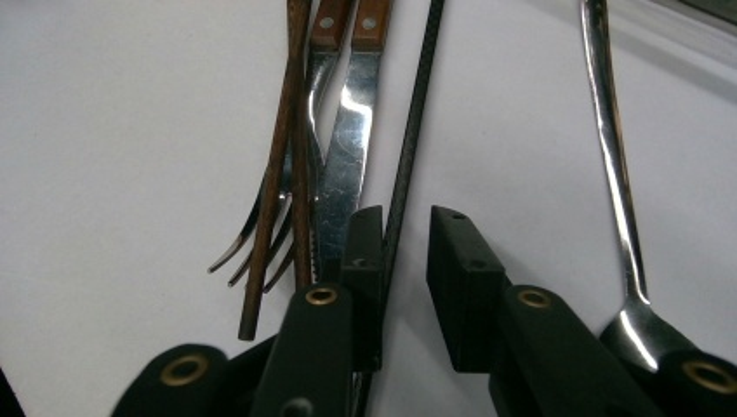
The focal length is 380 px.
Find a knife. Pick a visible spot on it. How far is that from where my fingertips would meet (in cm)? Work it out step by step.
Where the fingertips would meet: pixel (397, 230), depth: about 11.2 cm
Knife: pixel (341, 179), depth: about 13.4 cm
Forward = object depth - fingertip depth = 13.4 - 11.2 = 2.2 cm
Right of the fingertips: about -1.8 cm
Down from the fingertips: about -1.7 cm
Distance = sqrt(forward^2 + right^2 + down^2) = sqrt(2.2^2 + (-1.8)^2 + (-1.7)^2) = 3.3 cm
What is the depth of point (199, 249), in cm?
13.0
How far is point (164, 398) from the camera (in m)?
0.050
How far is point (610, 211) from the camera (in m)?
0.121
